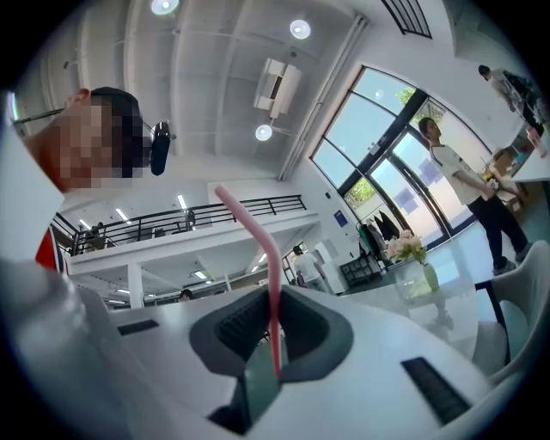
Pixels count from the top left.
Q: Depth estimate for pixel (298, 100), please.
(A) 7.6m
(B) 3.5m
(C) 16.6m
(D) 36.0m
A: (B) 3.5m
Q: For this image, determine the depth of pixel (227, 182).
(A) 4.3m
(B) 16.6m
(C) 2.2m
(D) 8.5m
A: (A) 4.3m
Q: Need to know the nearer one: pixel (335, 194) or pixel (374, 143).
(A) pixel (335, 194)
(B) pixel (374, 143)
A: (B) pixel (374, 143)
Q: Depth reading at pixel (307, 137)?
(A) 0.6m
(B) 1.1m
(C) 4.0m
(D) 2.1m
A: (C) 4.0m
Q: I want to know how far pixel (235, 229) is from the camera.
(A) 4.8m
(B) 2.0m
(C) 7.4m
(D) 3.1m
A: (D) 3.1m
Q: How much distance separates the camera from pixel (216, 122)?
(A) 1.0m
(B) 3.6m
(C) 1.9m
A: (B) 3.6m
Q: Find the real distance, not the image one, between pixel (298, 100) and pixel (227, 182).
(A) 6.6m
(B) 3.9m
A: (B) 3.9m
